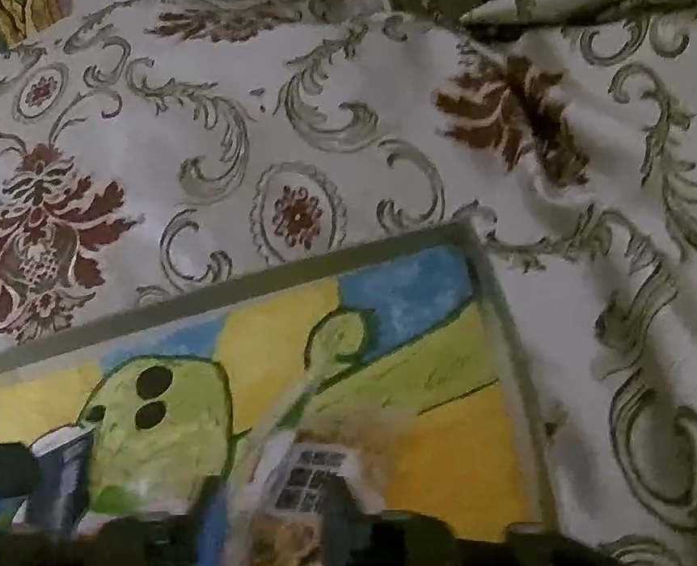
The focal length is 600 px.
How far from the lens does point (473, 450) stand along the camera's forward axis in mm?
220

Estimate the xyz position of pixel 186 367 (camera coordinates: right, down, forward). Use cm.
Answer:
(-8.8, 4.6, 31.8)

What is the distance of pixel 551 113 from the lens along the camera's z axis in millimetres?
377

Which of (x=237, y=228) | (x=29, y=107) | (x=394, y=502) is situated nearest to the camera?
(x=394, y=502)

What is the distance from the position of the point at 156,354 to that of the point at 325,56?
26.2 centimetres

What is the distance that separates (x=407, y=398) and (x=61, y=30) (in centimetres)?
58.7

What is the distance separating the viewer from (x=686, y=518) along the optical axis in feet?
0.52

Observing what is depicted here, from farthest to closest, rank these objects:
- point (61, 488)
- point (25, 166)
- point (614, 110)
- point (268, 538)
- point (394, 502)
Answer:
point (25, 166), point (614, 110), point (61, 488), point (394, 502), point (268, 538)

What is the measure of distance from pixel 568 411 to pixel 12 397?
0.33 meters

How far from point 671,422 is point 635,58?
10.04 inches

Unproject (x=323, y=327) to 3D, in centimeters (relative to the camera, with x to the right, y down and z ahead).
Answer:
(-1.2, 2.3, 30.3)

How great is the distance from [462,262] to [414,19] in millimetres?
301

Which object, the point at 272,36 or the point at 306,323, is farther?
the point at 272,36

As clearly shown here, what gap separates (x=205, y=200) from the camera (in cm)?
40.9

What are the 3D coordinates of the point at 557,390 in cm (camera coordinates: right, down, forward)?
(8.5, 4.1, 23.1)

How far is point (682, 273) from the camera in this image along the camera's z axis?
0.774 feet

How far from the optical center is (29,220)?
42.2cm

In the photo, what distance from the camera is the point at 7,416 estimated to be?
1.105ft

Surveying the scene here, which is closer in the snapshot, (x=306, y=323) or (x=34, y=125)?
(x=306, y=323)

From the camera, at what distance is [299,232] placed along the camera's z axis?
1.222ft

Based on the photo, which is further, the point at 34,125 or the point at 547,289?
the point at 34,125

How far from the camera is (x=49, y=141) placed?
1.513 ft

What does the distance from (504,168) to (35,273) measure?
334 mm
